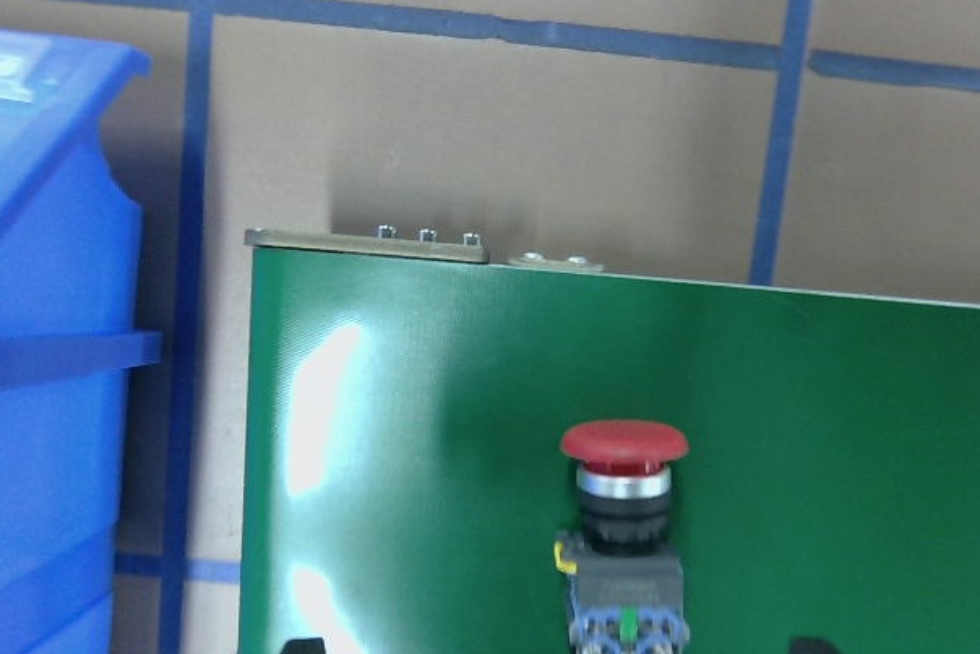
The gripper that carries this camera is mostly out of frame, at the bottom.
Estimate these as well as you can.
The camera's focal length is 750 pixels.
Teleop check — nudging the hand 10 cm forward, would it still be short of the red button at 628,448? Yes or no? No
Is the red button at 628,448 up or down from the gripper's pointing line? Up
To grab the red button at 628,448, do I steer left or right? Right
